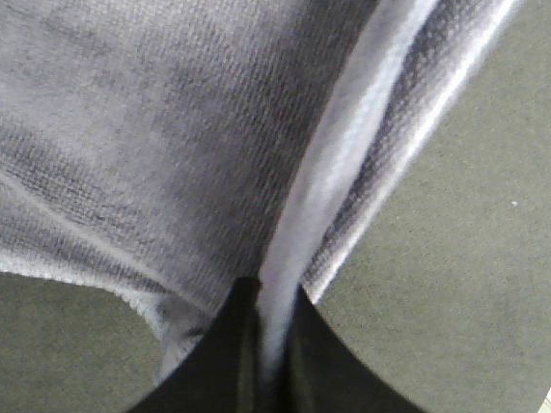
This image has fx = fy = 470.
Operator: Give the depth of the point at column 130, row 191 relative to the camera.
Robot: 5.9 in
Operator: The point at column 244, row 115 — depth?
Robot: 5.9 in
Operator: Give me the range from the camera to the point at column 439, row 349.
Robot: 8.9 in
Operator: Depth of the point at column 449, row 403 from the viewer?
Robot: 9.5 in
